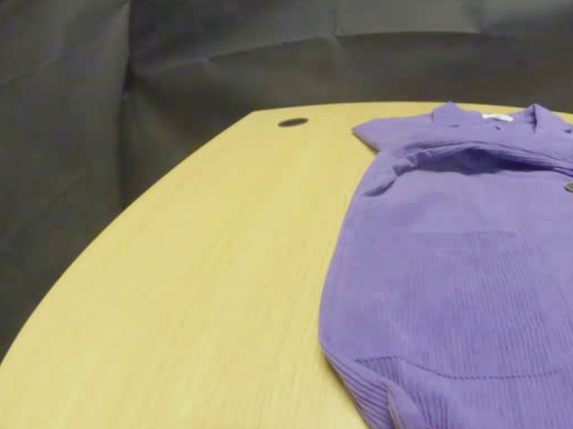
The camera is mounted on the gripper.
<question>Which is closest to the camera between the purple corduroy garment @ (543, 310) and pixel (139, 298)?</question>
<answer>the purple corduroy garment @ (543, 310)</answer>
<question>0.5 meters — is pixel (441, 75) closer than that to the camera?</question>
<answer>no</answer>
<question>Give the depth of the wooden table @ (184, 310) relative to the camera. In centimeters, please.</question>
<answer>27.0 centimeters</answer>
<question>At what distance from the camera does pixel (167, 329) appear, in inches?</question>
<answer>10.0 inches</answer>
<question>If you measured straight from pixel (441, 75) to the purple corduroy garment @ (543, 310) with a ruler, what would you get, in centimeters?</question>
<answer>70.1 centimeters</answer>
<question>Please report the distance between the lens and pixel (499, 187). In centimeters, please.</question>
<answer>33.5 centimeters</answer>
